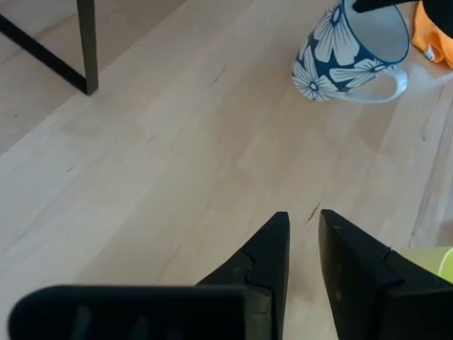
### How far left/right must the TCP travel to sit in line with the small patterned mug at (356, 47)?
0.065 meters right.

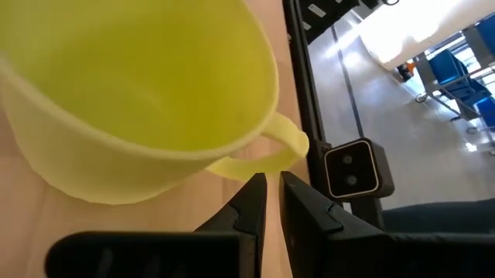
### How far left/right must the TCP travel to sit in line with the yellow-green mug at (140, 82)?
0.074 meters left.

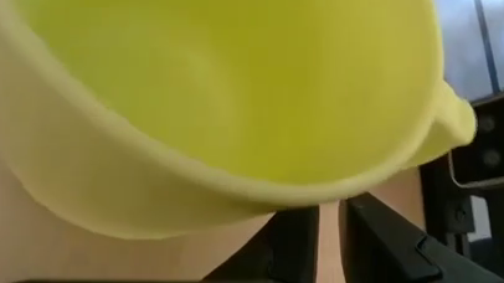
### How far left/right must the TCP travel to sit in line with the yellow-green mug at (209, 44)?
0.039 meters left.

